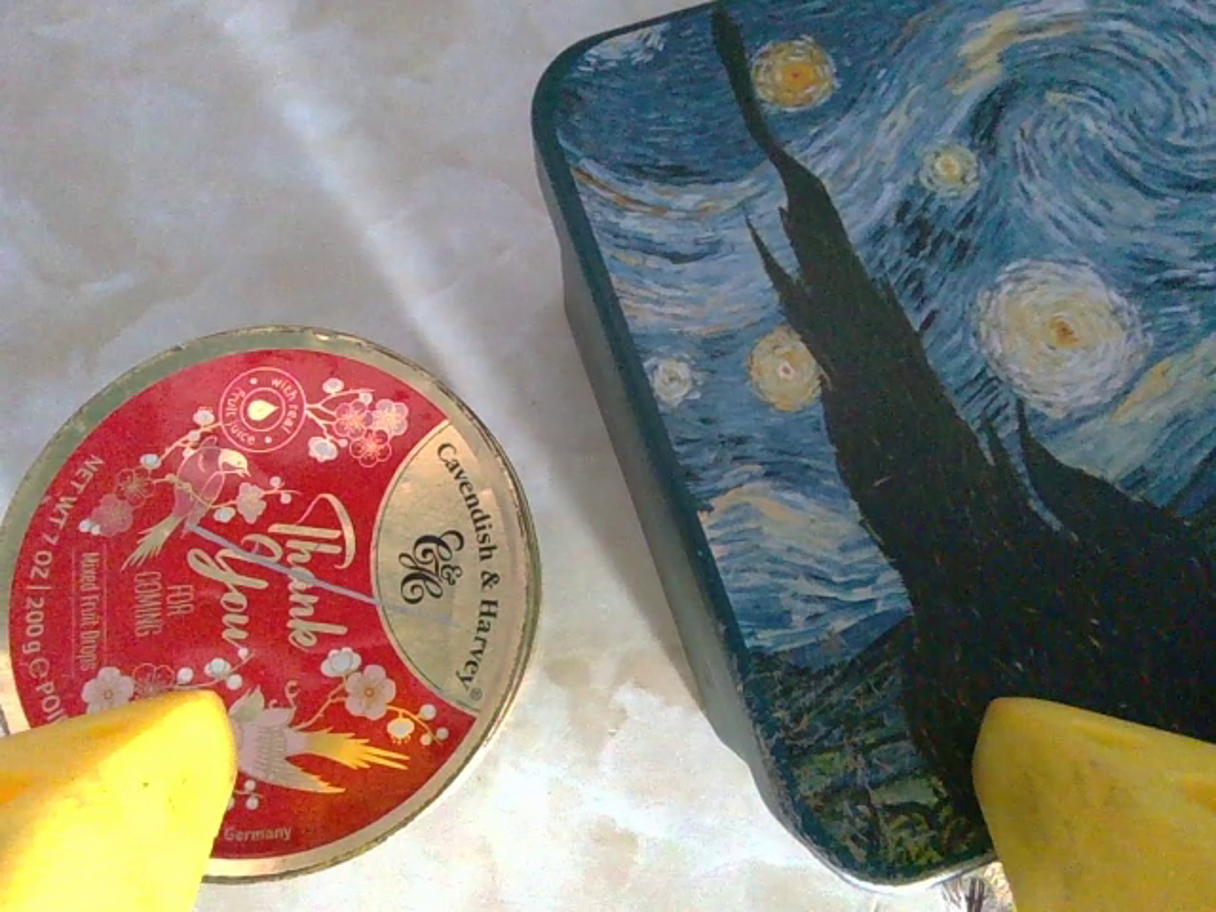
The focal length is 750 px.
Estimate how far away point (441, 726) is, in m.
0.129
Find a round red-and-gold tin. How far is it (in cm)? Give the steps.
Location: (276, 523)
Edges: (59, 433), (480, 746)
Span in pixels = √((480 - 59)² + (746 - 433)²) = 525 px
True span ≈ 9.7 cm
Depth = focal length × true span / span in pixels = 750 × 9.7 / 525 = 13.9 cm
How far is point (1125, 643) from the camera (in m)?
0.094
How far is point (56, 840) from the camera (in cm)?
6.6
